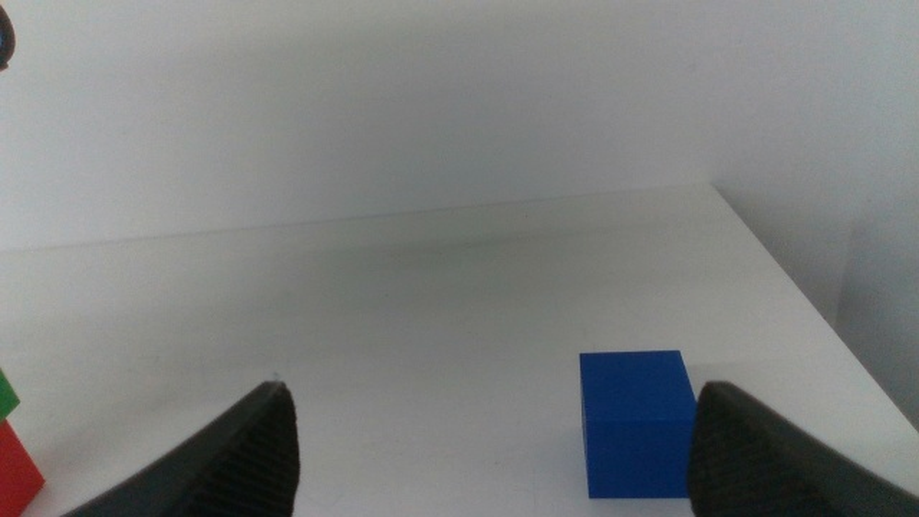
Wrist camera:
> How far forward is the blue cube, measured from the fingertips along where the gripper points? Roughly is fine.
14 cm.
> The blue cube, relative to the gripper: left side or right side?
Right.
